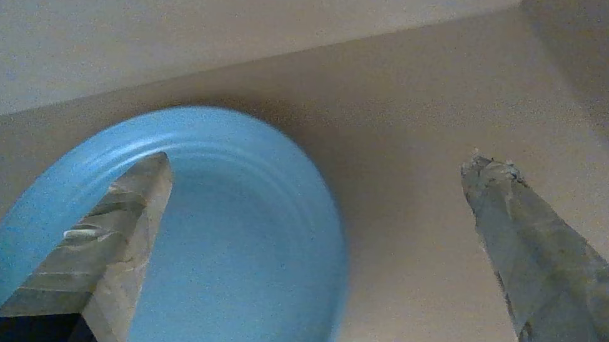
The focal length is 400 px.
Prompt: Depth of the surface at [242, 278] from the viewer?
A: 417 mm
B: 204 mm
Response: B: 204 mm

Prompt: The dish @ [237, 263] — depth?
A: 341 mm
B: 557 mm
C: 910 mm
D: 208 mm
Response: D: 208 mm

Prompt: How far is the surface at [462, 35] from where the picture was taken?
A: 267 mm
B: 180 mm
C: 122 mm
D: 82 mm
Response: A: 267 mm

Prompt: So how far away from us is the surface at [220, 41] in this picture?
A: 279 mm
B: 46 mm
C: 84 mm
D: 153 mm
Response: A: 279 mm

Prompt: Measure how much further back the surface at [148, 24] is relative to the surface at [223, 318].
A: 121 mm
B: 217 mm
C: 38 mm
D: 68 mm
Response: D: 68 mm

